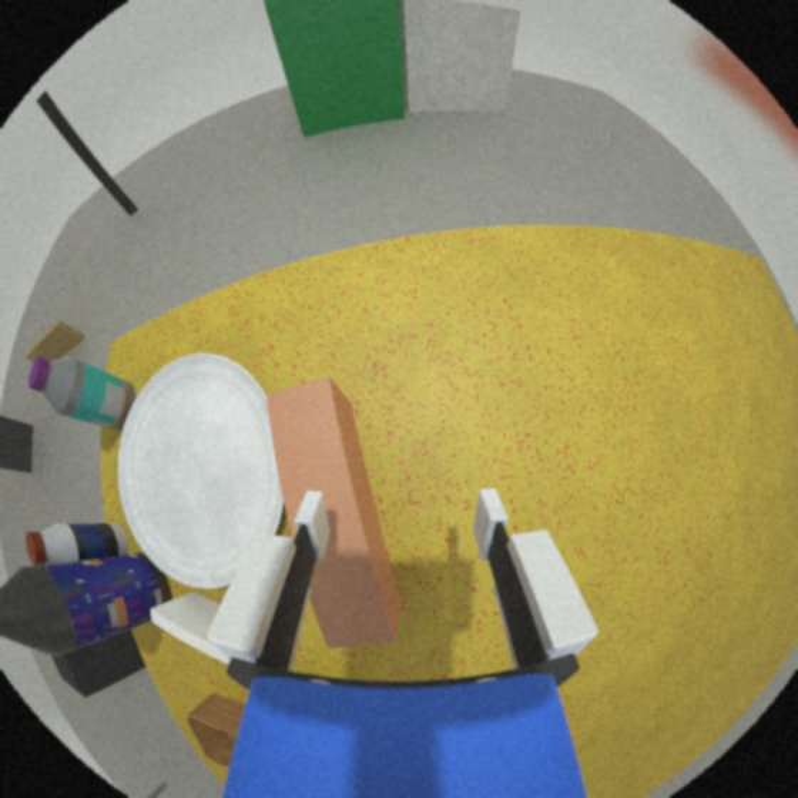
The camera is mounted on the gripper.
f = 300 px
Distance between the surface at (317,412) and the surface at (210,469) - 13.6 centimeters
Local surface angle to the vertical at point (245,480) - 90 degrees
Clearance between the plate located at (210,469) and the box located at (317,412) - 1.4 centimeters
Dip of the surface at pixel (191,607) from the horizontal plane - 90 degrees
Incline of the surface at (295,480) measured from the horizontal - 0 degrees
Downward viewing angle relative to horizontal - 75 degrees
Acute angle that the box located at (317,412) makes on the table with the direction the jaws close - 77 degrees
